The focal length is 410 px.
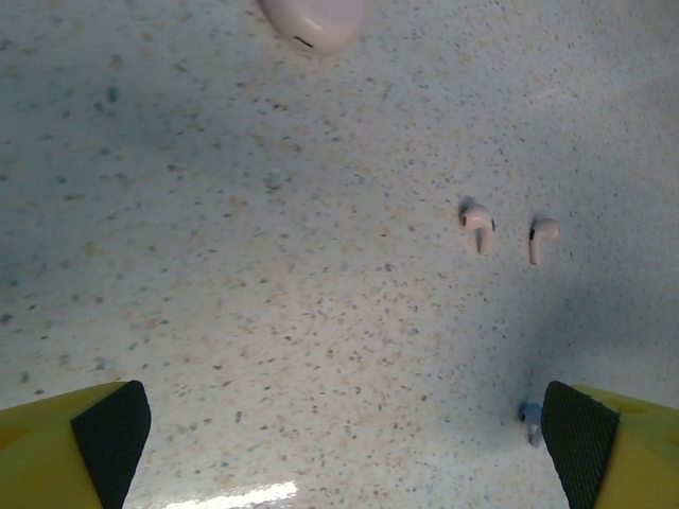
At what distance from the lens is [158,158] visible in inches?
5.74

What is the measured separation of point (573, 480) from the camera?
0.271 feet

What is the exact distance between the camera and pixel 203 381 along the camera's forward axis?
0.501ft

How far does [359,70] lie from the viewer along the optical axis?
20.0 cm

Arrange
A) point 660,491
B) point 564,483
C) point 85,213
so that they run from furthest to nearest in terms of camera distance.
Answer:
point 85,213 → point 564,483 → point 660,491

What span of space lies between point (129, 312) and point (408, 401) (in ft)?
0.47

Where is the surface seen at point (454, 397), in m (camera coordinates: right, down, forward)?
(0.065, 0.081, 0.234)

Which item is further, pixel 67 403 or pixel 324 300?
pixel 324 300

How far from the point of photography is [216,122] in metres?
0.16

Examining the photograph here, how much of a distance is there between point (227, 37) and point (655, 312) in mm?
467

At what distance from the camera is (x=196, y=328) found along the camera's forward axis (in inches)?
5.99

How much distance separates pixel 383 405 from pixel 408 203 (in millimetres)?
103

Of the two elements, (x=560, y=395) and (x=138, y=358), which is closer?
(x=560, y=395)

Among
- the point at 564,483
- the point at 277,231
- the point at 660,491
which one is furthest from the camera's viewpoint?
the point at 277,231

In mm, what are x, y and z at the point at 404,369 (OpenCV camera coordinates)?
(34, 59, 212)

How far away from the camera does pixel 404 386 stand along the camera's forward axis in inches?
8.34

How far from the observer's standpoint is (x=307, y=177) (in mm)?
181

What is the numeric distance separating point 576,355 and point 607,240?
109mm

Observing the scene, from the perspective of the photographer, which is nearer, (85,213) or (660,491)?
(660,491)

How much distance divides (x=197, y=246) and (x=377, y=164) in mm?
97

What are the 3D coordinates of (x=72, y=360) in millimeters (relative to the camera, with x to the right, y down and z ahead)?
(-84, 34, 129)

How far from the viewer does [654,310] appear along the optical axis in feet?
1.36

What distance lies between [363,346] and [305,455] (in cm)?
5.4
